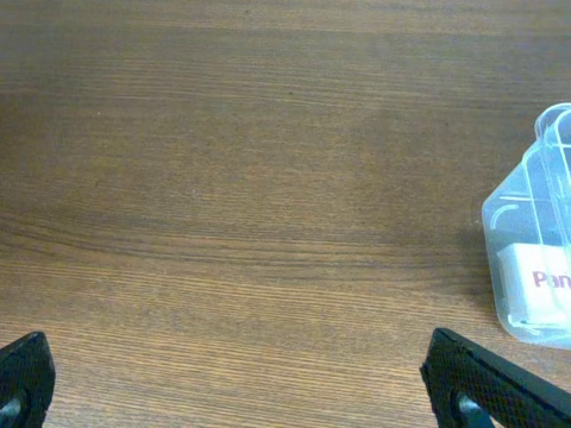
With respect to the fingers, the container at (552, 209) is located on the right.
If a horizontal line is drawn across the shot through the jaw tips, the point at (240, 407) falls below it.
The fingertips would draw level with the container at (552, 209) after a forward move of 119 mm.
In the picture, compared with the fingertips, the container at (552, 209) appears higher.
